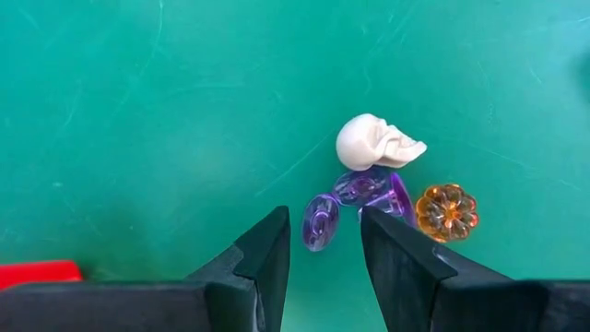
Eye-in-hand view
Query: What length does the small cream plastic skull seen at 371,142 have? [centimetres] Just the number.
Result: 2.8
Query: Before I do anything, I need to know how wide the small cream plastic skull seen at 371,142 is. [centimetres] Just the number.
Result: 2.0
Query: Tell me the distance from the camera to the small cream plastic skull seen at 371,142. [centimetres] Just the number.
Result: 11.2
